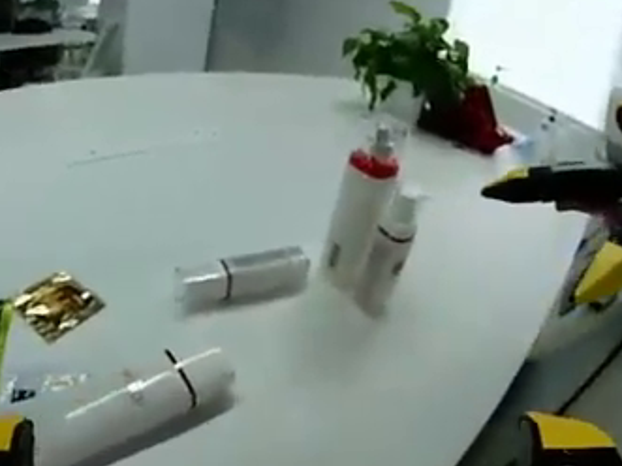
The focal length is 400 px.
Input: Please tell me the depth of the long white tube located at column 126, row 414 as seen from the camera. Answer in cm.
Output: 20.2cm.
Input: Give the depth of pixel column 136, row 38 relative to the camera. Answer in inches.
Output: 97.2in.
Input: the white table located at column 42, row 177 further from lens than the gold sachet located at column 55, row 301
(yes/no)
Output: Yes.
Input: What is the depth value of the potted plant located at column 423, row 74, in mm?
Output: 977mm.
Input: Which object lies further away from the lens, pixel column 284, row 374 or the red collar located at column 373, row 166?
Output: The red collar located at column 373, row 166.
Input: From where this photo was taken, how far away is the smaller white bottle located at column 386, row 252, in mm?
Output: 337mm.
